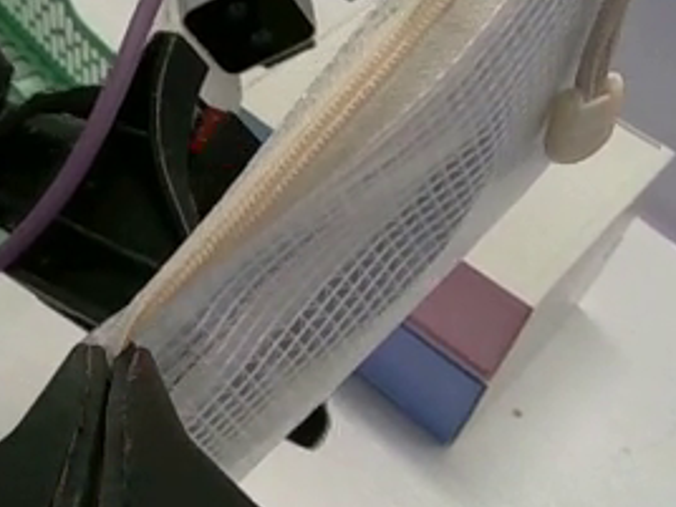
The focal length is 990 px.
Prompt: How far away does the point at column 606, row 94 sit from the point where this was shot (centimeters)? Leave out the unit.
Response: 20.5

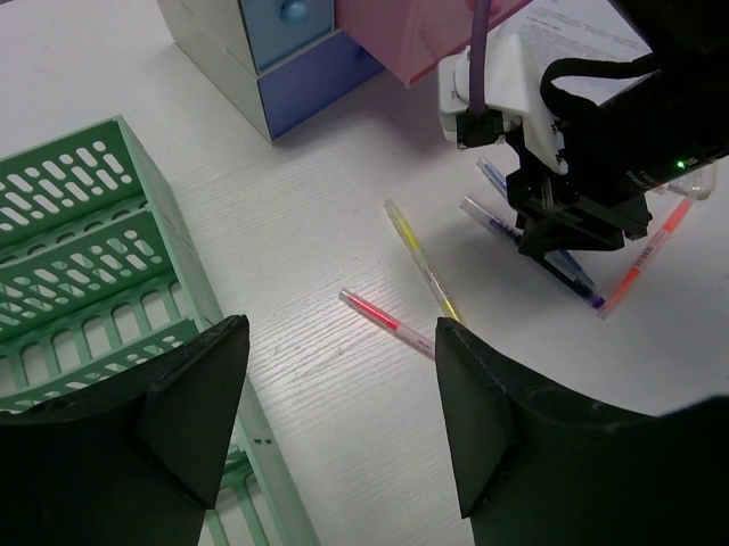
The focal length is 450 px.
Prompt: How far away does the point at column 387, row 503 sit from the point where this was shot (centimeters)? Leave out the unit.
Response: 30.5

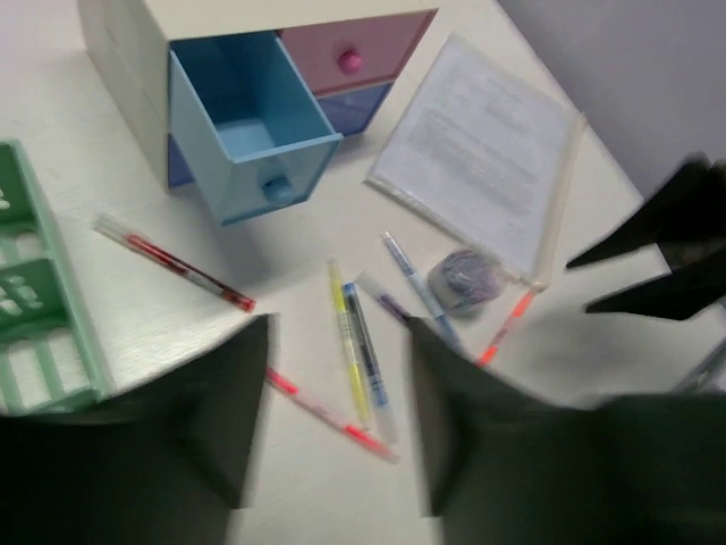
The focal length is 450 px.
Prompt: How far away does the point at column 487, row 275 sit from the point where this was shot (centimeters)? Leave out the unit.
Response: 42.1

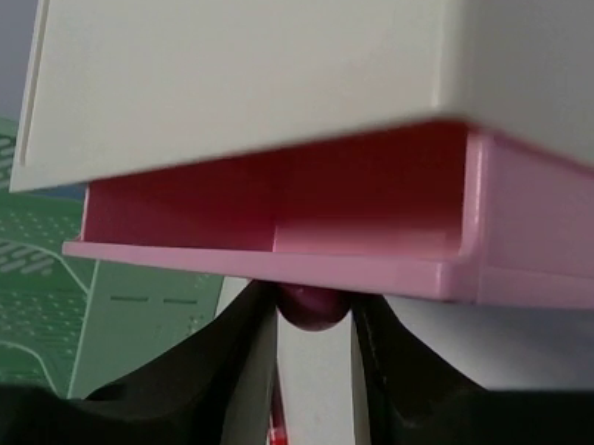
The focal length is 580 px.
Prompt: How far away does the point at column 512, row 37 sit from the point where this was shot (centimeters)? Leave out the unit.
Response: 6.5

